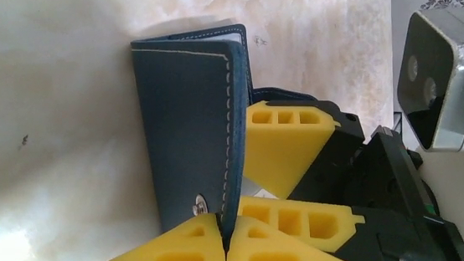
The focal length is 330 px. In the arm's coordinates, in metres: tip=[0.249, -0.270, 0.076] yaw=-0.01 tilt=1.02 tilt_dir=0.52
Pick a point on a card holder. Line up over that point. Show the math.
Card holder: pixel (188, 128)
Spot straight below the gripper: (97, 198)
Gap right in the picture ≈ 0.002 m
Gap up in the picture ≈ 0.029 m
Picture right, in the arm's axes = (cos(yaw), sin(yaw)) = (cos(-0.01), sin(-0.01)) = (1.000, -0.010)
Picture up, in the arm's axes = (-sin(yaw), cos(yaw)) = (0.010, 1.000)
Move = gap right × picture right + gap up × picture up = 0.002 × (1.000, -0.010) + 0.029 × (0.010, 1.000) = (0.002, 0.029) m
Goal = tip + move = (0.249, -0.270) + (0.002, 0.029) = (0.251, -0.241) m
Distance to move = √(0.002² + 0.029²) = 0.029 m
Lined up already (within 0.02 m)? 0.029 ≥ 0.02, so no
